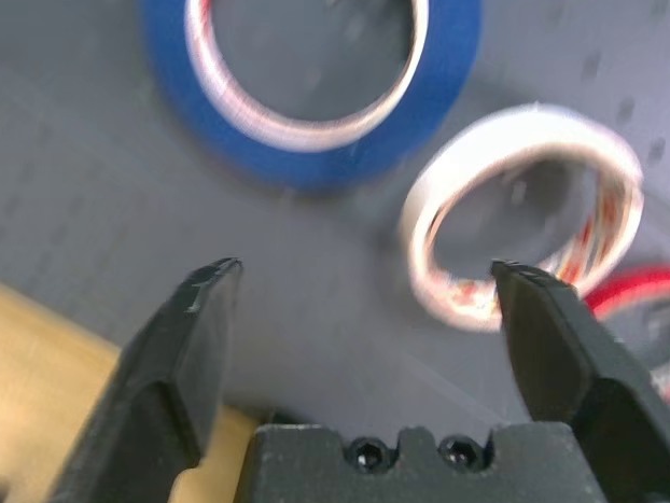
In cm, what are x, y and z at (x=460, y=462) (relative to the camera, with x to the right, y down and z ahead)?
(1.8, 3.0, 6.1)

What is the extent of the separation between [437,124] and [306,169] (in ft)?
0.180

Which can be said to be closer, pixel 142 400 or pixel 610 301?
pixel 142 400

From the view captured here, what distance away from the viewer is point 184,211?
20.5 cm

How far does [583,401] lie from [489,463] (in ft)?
0.101

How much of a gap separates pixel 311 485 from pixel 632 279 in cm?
20.9

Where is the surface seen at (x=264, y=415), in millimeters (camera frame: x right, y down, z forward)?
(-47, 110, 287)

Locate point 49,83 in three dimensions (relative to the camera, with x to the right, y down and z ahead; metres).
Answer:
(-0.119, -0.070, 0.176)

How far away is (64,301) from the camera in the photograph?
24.1 cm

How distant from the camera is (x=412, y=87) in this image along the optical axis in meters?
0.157

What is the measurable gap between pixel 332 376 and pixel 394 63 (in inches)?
7.13

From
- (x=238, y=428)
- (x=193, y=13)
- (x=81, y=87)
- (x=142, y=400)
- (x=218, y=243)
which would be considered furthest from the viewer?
(x=238, y=428)

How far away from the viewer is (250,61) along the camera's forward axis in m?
0.162

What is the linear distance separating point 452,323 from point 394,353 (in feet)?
0.128

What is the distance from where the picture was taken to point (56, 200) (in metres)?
0.207

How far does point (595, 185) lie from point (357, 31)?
12.1cm

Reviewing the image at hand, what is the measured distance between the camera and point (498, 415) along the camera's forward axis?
274 mm

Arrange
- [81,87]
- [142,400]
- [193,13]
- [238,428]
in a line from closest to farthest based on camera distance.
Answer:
[142,400] → [193,13] → [81,87] → [238,428]

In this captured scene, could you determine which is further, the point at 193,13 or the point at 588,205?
the point at 588,205

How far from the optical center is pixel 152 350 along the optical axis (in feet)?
0.273

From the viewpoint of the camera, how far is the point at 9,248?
0.734 feet

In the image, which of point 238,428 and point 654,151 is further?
point 238,428

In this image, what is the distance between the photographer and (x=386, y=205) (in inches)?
7.69
